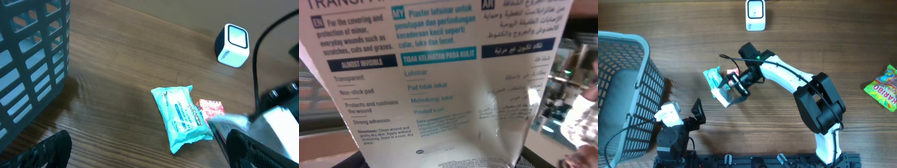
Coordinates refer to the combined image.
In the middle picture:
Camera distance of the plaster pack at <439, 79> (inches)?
~2.0 in.
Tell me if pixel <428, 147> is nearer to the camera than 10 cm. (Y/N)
Y.
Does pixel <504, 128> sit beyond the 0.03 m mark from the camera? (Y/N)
Y.
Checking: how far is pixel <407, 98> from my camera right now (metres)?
~0.052 m.
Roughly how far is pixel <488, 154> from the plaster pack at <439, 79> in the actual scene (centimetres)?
~4.3 cm.
